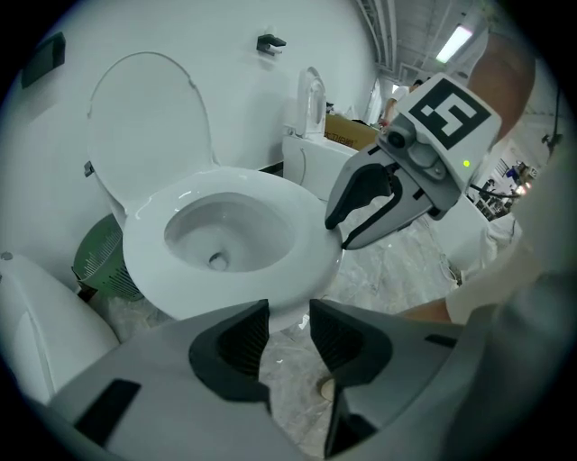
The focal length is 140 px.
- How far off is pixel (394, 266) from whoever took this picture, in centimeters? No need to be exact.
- 78 cm.
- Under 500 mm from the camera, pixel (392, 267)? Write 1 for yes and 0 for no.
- 0
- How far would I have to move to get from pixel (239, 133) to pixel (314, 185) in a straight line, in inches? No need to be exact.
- 28 in.
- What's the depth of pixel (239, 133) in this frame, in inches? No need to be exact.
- 31 in.
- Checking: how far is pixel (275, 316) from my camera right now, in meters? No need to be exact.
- 0.11 m.
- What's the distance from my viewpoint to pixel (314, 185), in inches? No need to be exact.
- 44 in.
